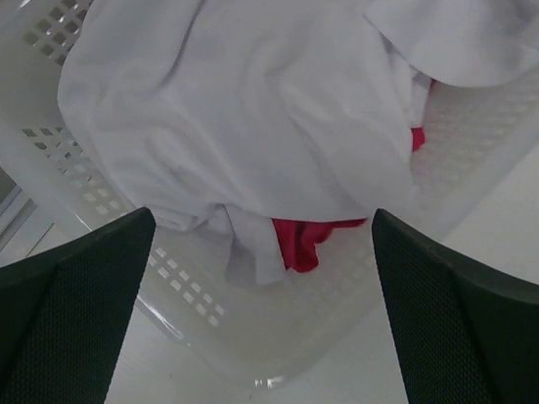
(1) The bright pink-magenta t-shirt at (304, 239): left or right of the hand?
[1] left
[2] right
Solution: [2]
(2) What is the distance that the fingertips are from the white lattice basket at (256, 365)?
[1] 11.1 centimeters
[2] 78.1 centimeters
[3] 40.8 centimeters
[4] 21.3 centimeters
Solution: [1]
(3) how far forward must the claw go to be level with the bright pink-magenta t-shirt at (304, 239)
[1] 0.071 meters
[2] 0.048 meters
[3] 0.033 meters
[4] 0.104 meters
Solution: [2]
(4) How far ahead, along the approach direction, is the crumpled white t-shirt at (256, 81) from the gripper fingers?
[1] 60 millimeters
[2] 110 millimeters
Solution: [2]
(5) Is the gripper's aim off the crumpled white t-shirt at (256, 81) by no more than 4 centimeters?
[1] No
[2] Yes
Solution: [2]
